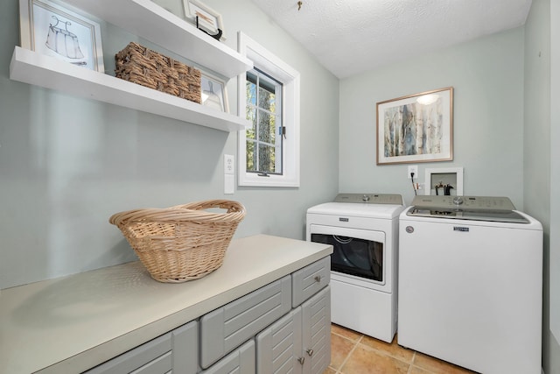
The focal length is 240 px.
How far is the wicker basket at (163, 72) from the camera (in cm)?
98.3
